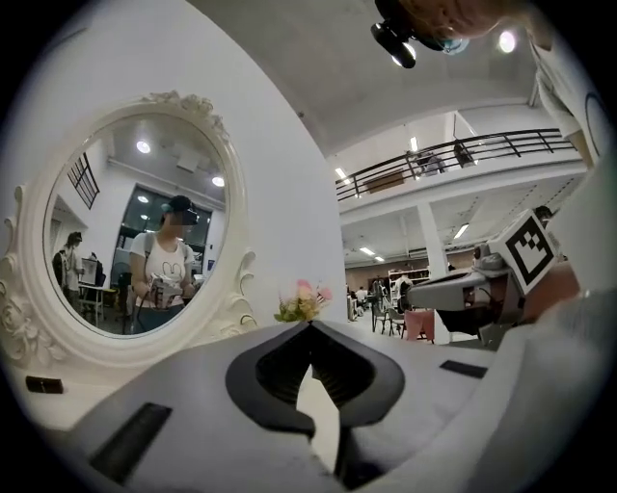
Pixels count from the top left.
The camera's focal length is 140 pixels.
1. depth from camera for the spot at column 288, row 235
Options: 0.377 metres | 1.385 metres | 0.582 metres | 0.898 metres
0.582 metres
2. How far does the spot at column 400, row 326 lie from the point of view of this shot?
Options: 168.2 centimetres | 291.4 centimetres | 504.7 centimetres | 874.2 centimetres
291.4 centimetres
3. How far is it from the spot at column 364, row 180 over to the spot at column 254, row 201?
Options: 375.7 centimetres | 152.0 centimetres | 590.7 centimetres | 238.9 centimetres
375.7 centimetres
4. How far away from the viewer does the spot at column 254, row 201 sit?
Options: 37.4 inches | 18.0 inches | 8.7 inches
18.0 inches
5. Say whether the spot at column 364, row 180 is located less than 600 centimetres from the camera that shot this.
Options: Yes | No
Yes
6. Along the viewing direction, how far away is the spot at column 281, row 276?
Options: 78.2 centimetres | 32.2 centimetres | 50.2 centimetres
50.2 centimetres
